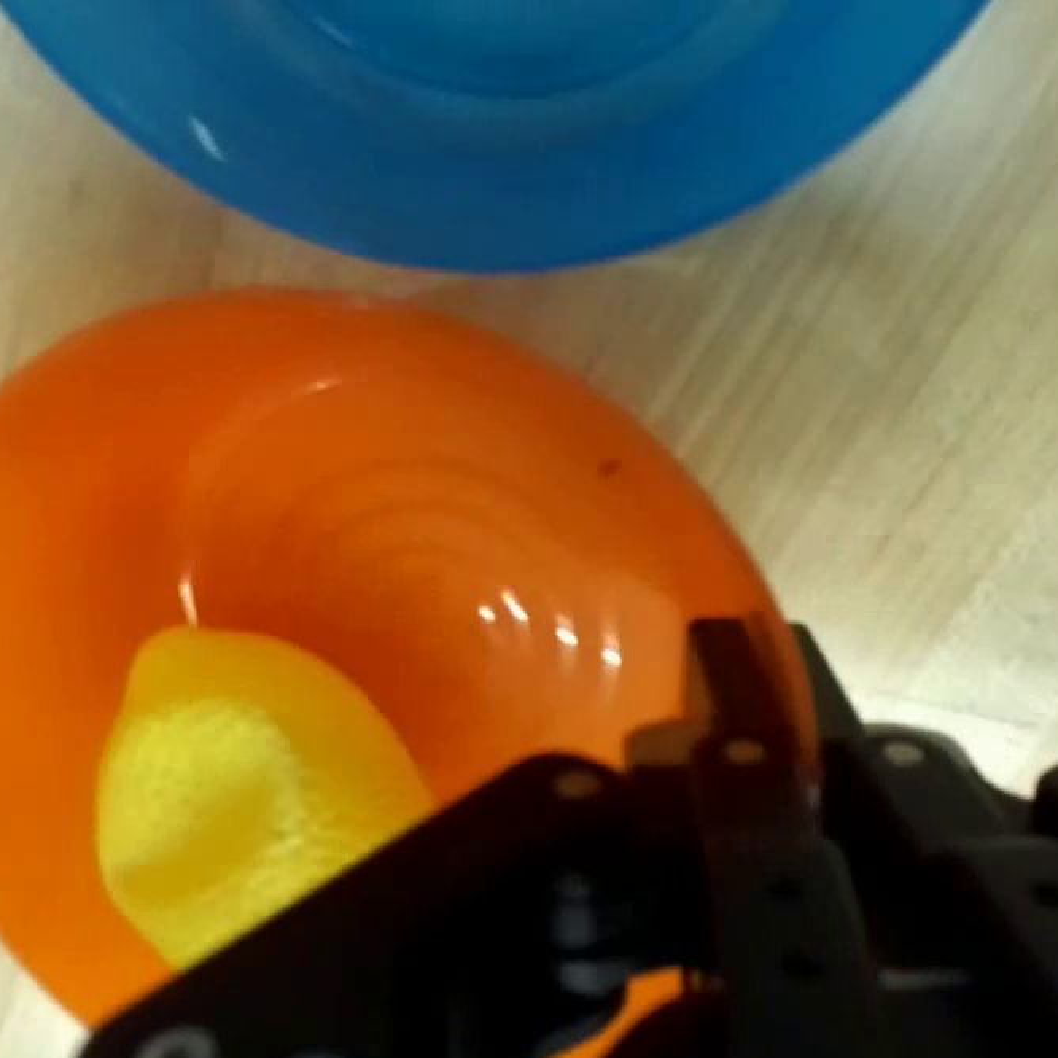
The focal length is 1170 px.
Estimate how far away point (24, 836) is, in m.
0.177
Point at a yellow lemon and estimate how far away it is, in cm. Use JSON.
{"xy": [244, 788], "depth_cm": 16.9}
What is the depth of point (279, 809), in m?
0.168
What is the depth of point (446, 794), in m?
0.193
